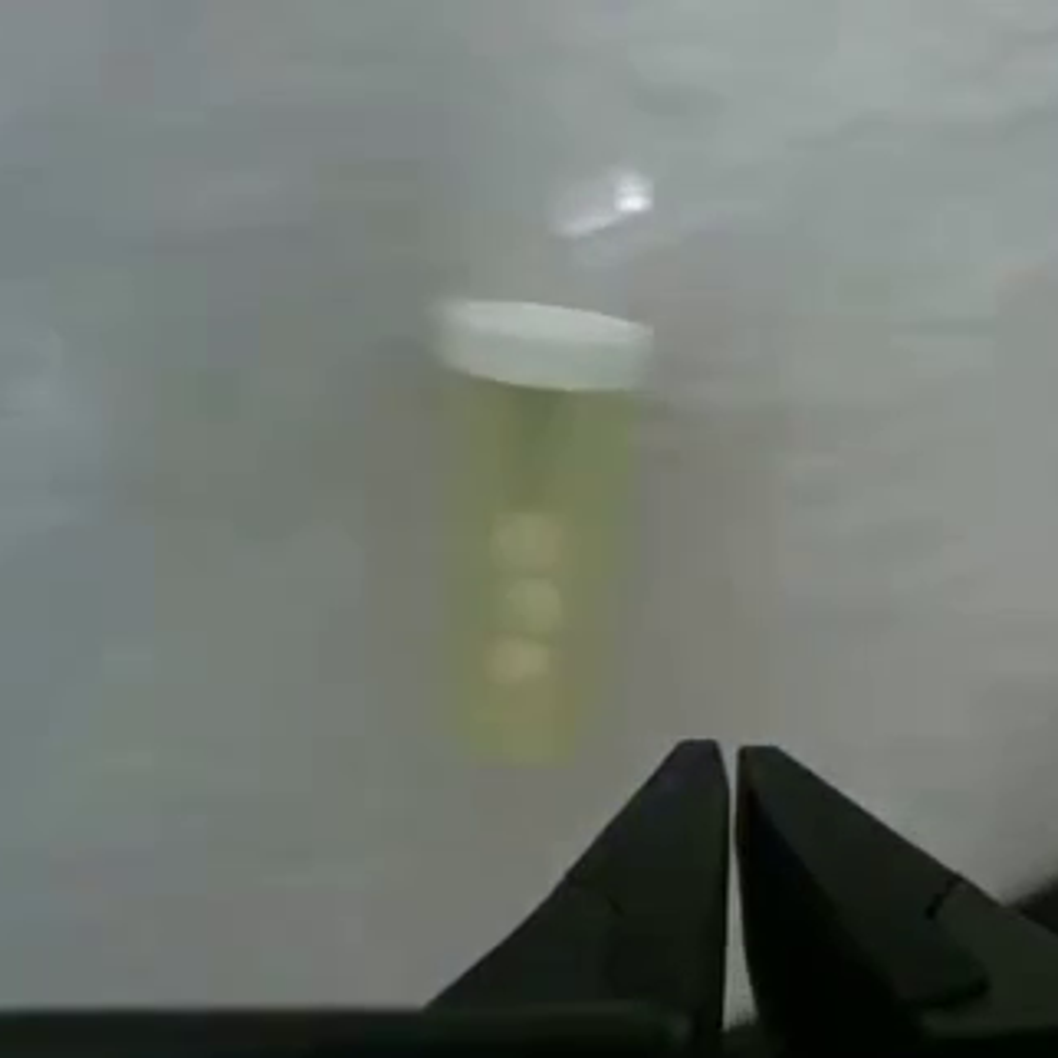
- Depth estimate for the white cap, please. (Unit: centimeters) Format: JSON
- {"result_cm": 15.1}
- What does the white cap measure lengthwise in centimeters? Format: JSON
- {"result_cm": 3.0}
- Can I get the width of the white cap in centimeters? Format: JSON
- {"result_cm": 1.1}
